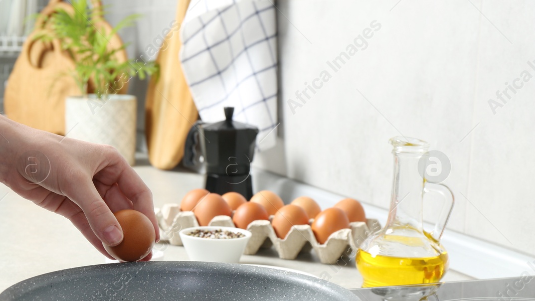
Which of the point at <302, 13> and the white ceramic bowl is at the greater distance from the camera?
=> Between the white ceramic bowl and the point at <302, 13>, the one that lies farther from the camera is the point at <302, 13>.
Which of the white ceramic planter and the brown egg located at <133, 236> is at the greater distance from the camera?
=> Between the brown egg located at <133, 236> and the white ceramic planter, the one that lies farther from the camera is the white ceramic planter.
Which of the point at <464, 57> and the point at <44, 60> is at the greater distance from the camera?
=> Between the point at <44, 60> and the point at <464, 57>, the one that lies farther from the camera is the point at <44, 60>.
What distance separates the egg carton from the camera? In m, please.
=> Along the camera's viewing axis, the egg carton is 1.27 metres out.
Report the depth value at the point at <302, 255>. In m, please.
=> The camera is separated from the point at <302, 255> by 1.28 metres.
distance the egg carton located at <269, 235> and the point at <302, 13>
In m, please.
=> Straight-line distance, the egg carton located at <269, 235> to the point at <302, 13>: 0.38 metres.
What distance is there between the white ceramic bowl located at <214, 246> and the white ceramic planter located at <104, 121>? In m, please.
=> The estimated distance from the white ceramic planter located at <104, 121> to the white ceramic bowl located at <214, 246> is 0.73 metres.
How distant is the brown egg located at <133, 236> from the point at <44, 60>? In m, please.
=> The real-world distance between the point at <44, 60> and the brown egg located at <133, 236> is approximately 1.21 metres.
